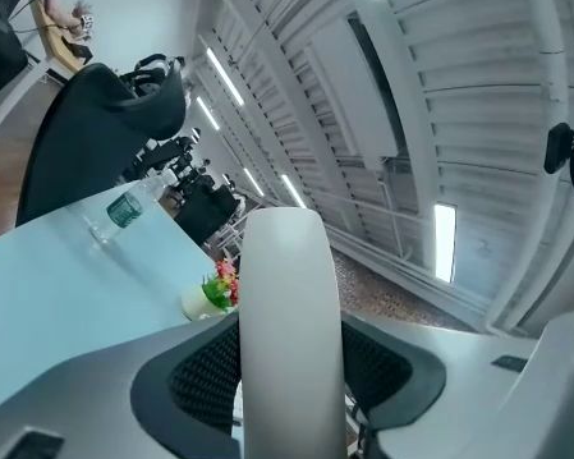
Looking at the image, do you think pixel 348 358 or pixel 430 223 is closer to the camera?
pixel 348 358

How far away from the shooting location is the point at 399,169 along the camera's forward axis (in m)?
2.13

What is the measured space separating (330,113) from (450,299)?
3.15 metres

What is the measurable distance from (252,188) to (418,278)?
4.45 metres

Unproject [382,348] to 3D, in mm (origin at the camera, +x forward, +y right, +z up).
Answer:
(60, 34, -44)

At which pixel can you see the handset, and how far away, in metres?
(293, 366), 0.080 metres

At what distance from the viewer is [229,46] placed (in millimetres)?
2789

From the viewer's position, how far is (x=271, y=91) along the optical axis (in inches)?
121.18

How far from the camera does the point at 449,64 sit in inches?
37.39

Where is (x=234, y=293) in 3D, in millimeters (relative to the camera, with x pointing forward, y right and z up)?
(491, -138, -169)

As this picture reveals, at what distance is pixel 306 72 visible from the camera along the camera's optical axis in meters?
2.21

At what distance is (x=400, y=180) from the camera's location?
2.24m

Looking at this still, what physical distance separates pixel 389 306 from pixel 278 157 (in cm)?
391.8

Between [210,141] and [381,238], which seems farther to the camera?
[210,141]

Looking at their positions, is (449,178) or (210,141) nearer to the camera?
(449,178)

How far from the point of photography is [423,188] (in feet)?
5.75

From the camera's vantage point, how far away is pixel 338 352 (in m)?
0.09

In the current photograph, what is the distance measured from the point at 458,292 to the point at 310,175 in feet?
11.85
